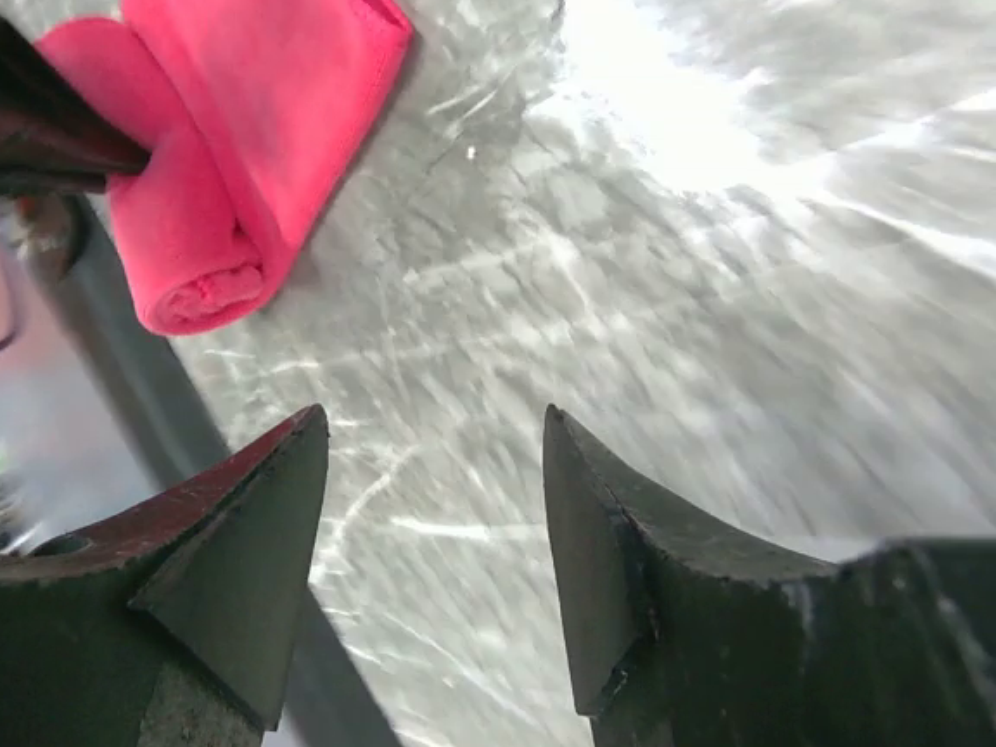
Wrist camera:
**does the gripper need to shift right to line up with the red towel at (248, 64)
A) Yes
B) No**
B) No

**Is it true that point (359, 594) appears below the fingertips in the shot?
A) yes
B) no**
A) yes

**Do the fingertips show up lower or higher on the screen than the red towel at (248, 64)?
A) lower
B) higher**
A) lower

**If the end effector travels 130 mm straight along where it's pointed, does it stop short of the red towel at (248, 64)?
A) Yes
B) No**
A) Yes

